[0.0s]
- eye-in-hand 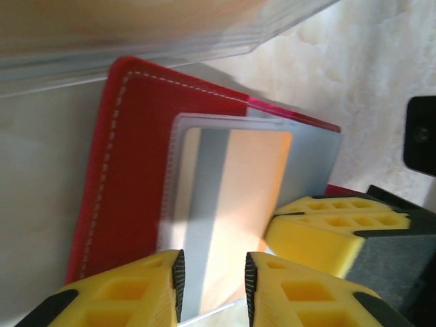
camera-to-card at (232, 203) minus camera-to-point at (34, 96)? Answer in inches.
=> Around 1.8in
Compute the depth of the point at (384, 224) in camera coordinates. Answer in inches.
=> Around 5.0in
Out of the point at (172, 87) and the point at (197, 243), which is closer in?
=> The point at (172, 87)
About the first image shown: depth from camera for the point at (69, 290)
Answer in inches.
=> Around 2.5in
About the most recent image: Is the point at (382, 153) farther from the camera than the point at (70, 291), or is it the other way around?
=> The point at (382, 153)
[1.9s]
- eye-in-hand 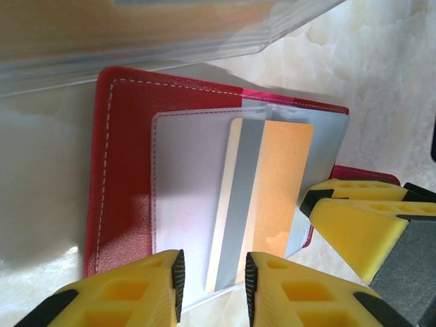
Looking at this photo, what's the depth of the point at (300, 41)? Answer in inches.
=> Around 5.3in
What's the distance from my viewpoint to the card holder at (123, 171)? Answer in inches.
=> Around 3.5in
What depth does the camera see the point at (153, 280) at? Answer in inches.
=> Around 2.7in
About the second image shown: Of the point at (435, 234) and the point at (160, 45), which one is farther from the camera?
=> The point at (435, 234)
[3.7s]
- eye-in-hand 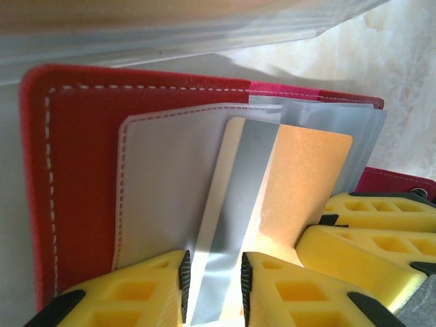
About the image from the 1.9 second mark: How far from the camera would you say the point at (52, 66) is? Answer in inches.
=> Around 2.9in
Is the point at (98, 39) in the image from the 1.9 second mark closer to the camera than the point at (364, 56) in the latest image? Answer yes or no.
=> Yes
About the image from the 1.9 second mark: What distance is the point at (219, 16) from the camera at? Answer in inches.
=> Around 3.8in
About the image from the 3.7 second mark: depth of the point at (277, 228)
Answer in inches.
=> Around 4.1in
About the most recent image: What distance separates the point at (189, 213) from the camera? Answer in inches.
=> Around 3.3in
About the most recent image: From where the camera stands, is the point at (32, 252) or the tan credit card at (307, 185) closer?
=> The point at (32, 252)
